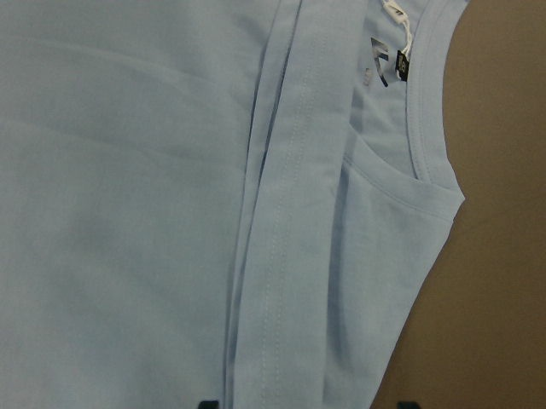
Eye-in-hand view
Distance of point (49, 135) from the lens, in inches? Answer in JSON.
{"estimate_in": 8.3}
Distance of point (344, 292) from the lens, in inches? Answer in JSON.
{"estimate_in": 8.2}
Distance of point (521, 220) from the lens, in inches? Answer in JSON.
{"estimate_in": 9.4}
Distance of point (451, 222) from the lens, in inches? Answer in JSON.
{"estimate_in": 9.1}
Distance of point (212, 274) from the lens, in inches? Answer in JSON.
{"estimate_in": 7.9}
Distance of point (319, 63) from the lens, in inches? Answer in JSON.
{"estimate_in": 9.9}
